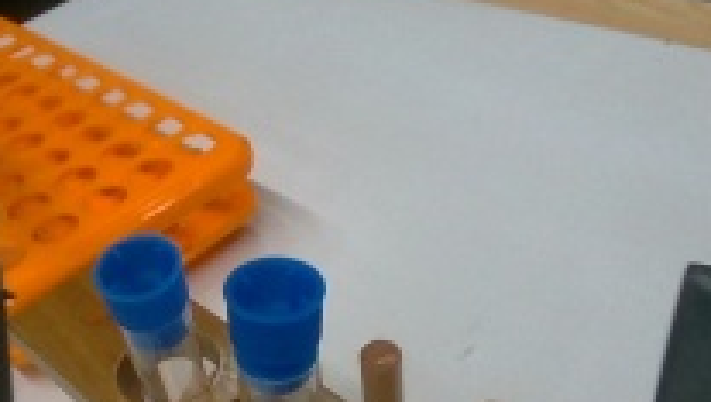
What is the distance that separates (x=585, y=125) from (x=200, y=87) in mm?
211

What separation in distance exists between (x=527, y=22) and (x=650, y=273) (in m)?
0.215

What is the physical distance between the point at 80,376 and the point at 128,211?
11.7 cm

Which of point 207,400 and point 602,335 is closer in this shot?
point 207,400

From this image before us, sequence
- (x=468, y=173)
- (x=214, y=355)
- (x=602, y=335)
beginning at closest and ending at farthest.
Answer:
(x=214, y=355)
(x=602, y=335)
(x=468, y=173)

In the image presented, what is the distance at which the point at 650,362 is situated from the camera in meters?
0.259

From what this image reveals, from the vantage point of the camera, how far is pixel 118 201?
11.23 inches

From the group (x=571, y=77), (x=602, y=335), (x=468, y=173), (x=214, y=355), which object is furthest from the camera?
(x=571, y=77)

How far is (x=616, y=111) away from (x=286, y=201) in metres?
0.163

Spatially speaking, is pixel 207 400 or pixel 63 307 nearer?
pixel 207 400

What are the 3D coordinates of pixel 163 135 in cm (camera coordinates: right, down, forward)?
(-8.2, -2.8, 31.1)

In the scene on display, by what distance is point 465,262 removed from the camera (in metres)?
0.303

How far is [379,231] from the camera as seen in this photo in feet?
1.055

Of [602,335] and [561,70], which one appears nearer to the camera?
[602,335]

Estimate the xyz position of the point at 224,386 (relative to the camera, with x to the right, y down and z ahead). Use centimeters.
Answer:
(-2.8, 3.9, 15.3)

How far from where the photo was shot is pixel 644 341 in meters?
0.266

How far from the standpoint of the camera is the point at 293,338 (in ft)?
0.372

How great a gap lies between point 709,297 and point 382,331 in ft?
0.659

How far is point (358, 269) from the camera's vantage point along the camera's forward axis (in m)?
0.304

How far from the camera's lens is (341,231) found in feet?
1.062

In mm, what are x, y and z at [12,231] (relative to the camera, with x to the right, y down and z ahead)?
(-128, 11, 264)

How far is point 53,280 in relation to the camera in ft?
0.809

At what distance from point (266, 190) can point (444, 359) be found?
0.129 m
